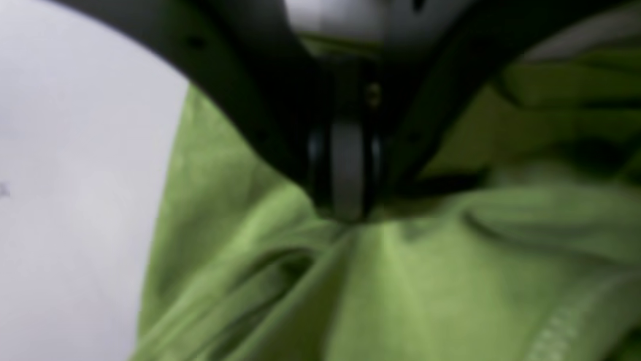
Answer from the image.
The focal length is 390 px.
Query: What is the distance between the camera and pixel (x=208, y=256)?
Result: about 4.4 inches
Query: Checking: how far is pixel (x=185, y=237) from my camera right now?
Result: about 4.3 inches
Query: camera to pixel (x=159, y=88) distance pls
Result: about 4.3 inches
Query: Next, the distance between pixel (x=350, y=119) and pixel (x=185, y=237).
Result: about 2.2 inches
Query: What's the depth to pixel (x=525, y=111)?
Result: about 4.0 inches
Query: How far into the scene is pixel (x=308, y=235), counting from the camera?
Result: about 4.2 inches
